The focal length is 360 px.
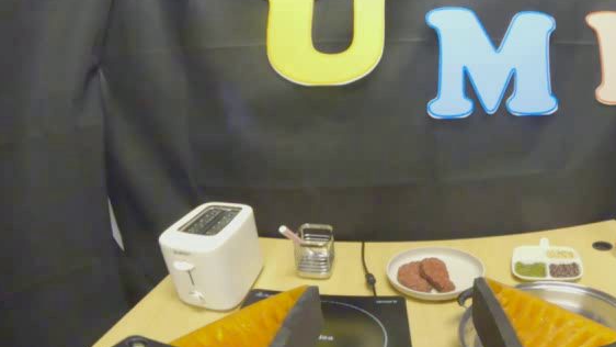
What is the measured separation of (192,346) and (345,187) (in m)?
0.84

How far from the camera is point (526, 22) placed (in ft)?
2.35

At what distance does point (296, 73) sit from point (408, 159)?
0.39 metres

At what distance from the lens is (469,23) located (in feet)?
2.48

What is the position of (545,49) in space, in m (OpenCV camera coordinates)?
(0.631, -0.367, 0.727)

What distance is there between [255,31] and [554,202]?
40.02 inches

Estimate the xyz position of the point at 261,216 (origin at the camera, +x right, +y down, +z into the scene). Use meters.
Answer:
(-0.137, 0.142, 1.002)

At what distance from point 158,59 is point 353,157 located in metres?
0.66

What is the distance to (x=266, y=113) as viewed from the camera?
3.014ft

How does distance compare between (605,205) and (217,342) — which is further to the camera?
(605,205)

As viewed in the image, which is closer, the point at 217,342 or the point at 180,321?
the point at 217,342

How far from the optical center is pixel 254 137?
3.088ft

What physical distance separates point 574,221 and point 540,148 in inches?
12.12

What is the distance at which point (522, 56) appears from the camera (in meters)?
0.75

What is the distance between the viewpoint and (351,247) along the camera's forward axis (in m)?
0.91

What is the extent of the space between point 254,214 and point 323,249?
0.30 m

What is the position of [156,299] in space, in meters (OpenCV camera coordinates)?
(-0.340, 0.311, 0.662)

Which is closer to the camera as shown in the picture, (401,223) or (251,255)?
(251,255)

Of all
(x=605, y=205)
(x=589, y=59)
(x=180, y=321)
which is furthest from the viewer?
(x=605, y=205)

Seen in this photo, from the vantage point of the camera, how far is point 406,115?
85.9 centimetres

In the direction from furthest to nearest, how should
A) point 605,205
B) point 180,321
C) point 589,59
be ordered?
point 605,205 > point 589,59 > point 180,321

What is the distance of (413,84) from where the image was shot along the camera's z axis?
831 mm

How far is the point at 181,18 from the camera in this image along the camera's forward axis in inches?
35.05
